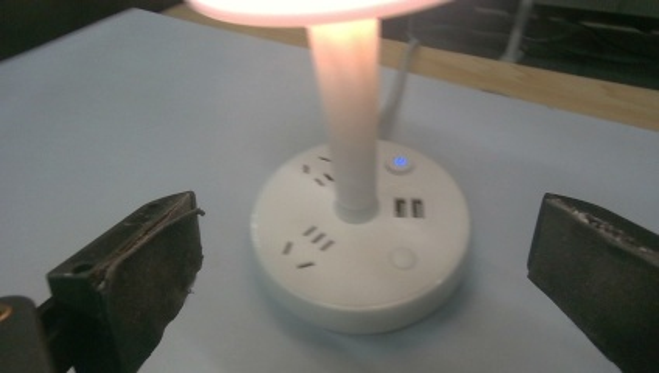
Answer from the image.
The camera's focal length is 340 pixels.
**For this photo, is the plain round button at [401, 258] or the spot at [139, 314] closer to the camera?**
spot at [139, 314]

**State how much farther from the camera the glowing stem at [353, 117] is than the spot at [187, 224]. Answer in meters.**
0.045

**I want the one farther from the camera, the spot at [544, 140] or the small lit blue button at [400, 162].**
spot at [544, 140]

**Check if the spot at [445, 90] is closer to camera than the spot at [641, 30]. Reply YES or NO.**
YES

